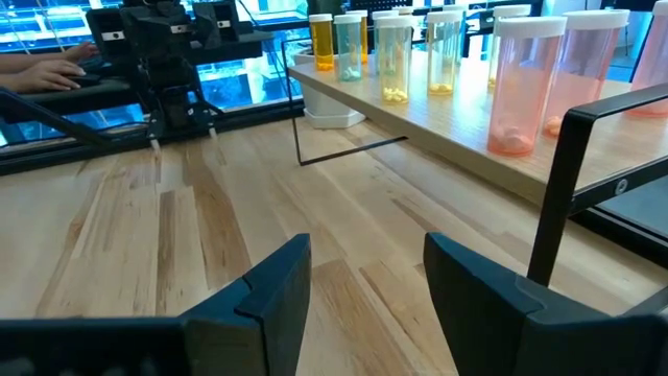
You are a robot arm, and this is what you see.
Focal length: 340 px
**Question:** Which is more close to camera, the surface at (535, 224) or the surface at (286, 155)?
**Answer:** The surface at (535, 224).

**Question:** How much distance lies between the surface at (188, 260) and the surface at (341, 62), point to point? Round it.
**Answer:** Approx. 26 cm.

**Question:** Checking: how far is the surface at (188, 260) from my camera right now? Round it.
**Answer:** Approx. 34 cm.

**Question:** does the surface at (573, 187) exceed 10 cm in distance from the camera
(yes/no)
**Answer:** Yes.

**Question:** Can you tell how far the surface at (341, 62) is from the camera? Round it.
**Answer:** Approx. 35 cm.

**Question:** Is the surface at (600, 217) at less than 14 cm from the camera? (yes/no)
**Answer:** No.

**Question:** How far is the surface at (573, 187) to the surface at (286, 155)? Round it.
**Answer:** Approx. 47 cm.

